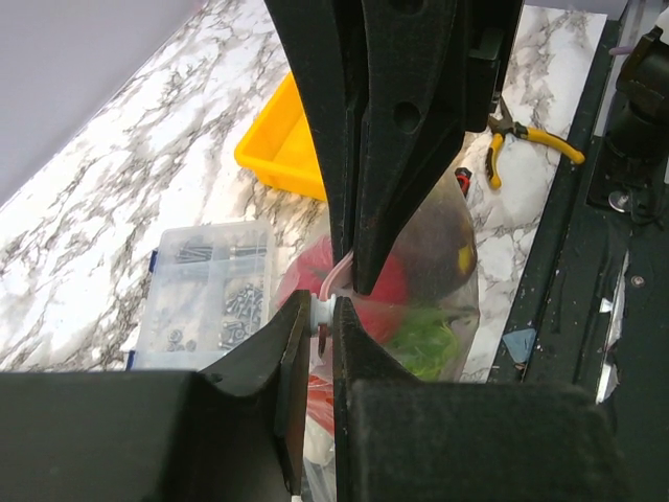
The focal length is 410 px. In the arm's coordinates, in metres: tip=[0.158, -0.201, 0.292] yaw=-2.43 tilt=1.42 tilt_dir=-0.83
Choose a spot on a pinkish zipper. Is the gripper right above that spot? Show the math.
Pinkish zipper: at (333, 274)
Going straight down, the gripper lands at: (374, 427)
Error right in the image ≈ 0.005 m, ignoring height (the point only appears left of the landing spot because of the viewpoint)
Error up in the image ≈ 0.012 m
Image right, in the arm's axes = (cos(yaw), sin(yaw)) = (cos(-2.43), sin(-2.43)) = (-0.757, -0.653)
Image up, in the arm's axes = (-sin(yaw), cos(yaw)) = (0.653, -0.757)
Move = error right × image right + error up × image up = 0.005 × (-0.757, -0.653) + 0.012 × (0.653, -0.757) = (0.004, -0.012) m
New position = tip + move = (0.158, -0.201) + (0.004, -0.012) = (0.162, -0.213) m
Distance to move = √(0.004² + (-0.012)²) = 0.013 m
Lined up (within 0.02 m)? 0.013 < 0.02, so yes
